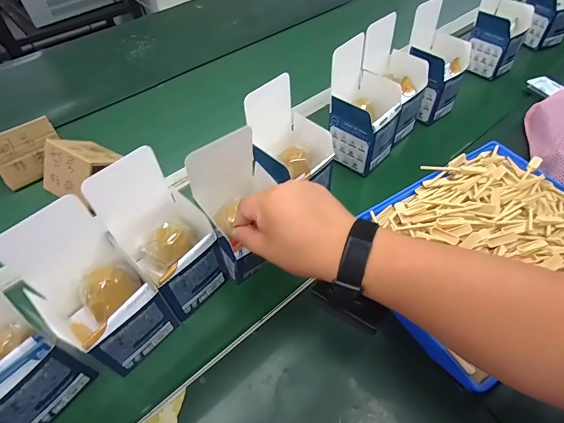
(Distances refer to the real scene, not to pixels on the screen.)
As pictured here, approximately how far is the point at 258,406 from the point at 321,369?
78mm

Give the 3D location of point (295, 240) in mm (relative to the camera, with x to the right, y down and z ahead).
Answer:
(12, 25, 309)

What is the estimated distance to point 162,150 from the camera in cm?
77.6

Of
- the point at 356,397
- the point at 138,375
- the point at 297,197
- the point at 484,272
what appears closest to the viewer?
the point at 484,272

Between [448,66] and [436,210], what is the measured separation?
30.0 cm

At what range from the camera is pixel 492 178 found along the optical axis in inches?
19.39

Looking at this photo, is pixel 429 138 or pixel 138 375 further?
pixel 429 138

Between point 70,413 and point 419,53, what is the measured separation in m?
0.700

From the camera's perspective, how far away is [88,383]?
39.3 cm

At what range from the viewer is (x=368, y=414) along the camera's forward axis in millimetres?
366

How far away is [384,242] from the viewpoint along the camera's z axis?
29.9 cm

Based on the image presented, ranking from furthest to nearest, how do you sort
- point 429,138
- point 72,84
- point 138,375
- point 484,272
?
point 72,84 → point 429,138 → point 138,375 → point 484,272

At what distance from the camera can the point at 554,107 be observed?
0.589 metres

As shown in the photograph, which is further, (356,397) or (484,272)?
(356,397)

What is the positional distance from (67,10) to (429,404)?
2227mm

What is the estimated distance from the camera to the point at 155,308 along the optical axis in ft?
1.242

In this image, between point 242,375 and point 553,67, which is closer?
point 242,375

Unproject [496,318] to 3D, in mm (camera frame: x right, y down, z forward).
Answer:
(162, 81, 263)

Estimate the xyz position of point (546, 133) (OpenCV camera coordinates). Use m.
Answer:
(0.435, -0.129, 0.572)

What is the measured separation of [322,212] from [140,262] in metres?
0.238

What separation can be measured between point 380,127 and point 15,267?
467mm

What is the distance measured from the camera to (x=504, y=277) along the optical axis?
26.3 cm

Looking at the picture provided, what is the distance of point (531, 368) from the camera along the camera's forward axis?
0.255 metres
